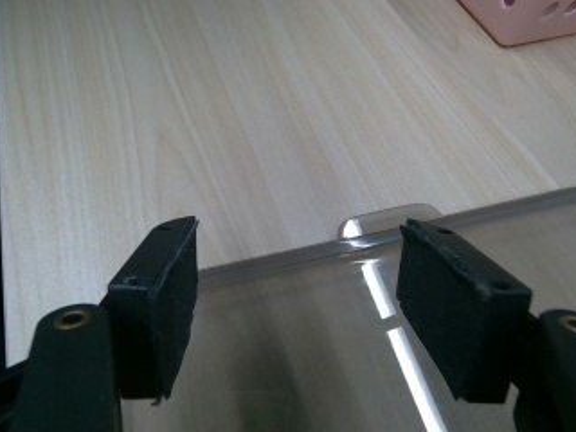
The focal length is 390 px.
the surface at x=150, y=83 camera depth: 192 mm
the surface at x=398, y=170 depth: 178 mm
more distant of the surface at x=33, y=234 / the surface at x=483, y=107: The surface at x=483, y=107
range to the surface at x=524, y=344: 69 mm
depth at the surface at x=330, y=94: 198 mm
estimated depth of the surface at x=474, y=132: 194 mm
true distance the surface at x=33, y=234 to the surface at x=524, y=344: 162 mm
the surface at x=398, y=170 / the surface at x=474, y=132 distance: 47 mm
